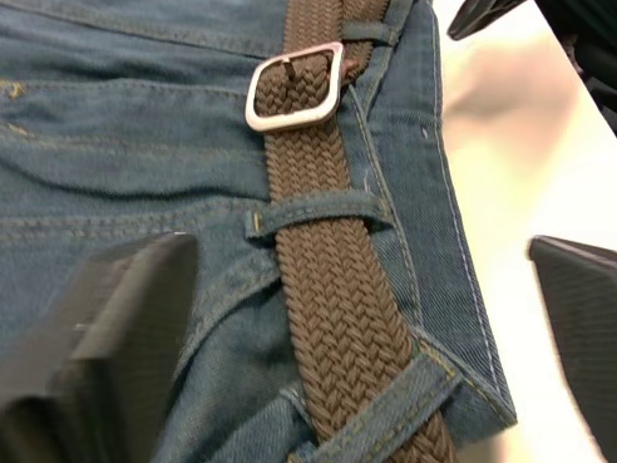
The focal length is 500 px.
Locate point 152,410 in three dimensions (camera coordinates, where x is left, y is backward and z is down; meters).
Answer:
(0.023, -0.073, 0.027)

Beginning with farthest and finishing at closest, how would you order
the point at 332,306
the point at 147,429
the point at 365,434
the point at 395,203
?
the point at 395,203
the point at 332,306
the point at 365,434
the point at 147,429

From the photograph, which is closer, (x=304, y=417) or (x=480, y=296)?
(x=304, y=417)

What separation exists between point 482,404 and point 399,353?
0.027 meters

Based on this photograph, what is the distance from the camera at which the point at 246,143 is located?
22.5 cm

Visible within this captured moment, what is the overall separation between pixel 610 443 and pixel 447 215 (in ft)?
0.469

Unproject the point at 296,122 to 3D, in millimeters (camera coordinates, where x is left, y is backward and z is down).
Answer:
(5, -214, -47)

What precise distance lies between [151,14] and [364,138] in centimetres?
16.6

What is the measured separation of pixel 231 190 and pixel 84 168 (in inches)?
2.51

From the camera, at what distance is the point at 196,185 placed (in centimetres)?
20.8

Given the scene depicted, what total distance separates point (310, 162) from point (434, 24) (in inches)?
5.62

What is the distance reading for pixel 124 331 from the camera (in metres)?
0.064

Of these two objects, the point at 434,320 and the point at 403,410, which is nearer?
the point at 403,410

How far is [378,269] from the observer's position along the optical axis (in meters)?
0.167

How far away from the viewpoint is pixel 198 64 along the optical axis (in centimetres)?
26.4

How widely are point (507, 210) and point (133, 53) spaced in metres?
0.208

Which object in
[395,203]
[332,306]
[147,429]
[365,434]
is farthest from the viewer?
[395,203]

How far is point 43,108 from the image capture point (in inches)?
9.14

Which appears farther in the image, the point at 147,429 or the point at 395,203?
the point at 395,203

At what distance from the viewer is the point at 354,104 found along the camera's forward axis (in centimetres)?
23.7

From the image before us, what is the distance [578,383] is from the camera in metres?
0.080

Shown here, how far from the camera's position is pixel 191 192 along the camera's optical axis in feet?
0.684

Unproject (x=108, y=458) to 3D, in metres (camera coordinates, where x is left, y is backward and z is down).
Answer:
(0.026, -0.064, 0.030)
